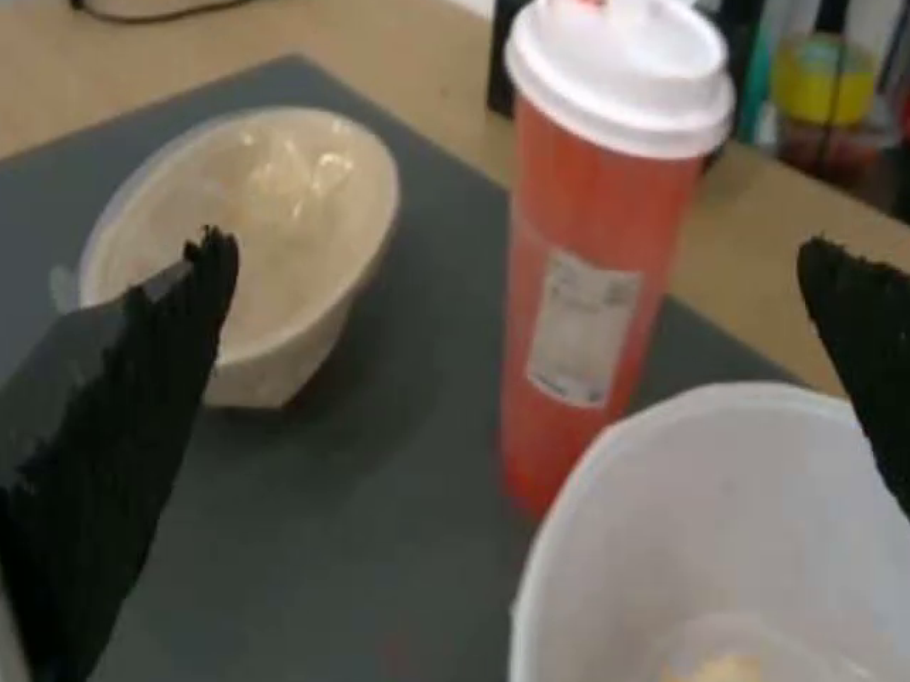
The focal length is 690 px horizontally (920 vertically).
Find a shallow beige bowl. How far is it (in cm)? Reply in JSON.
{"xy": [297, 183], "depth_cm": 48.4}
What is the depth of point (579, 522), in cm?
25.8
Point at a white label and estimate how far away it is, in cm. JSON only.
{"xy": [586, 313], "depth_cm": 28.4}
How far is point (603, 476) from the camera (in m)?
0.267
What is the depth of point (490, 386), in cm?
42.4
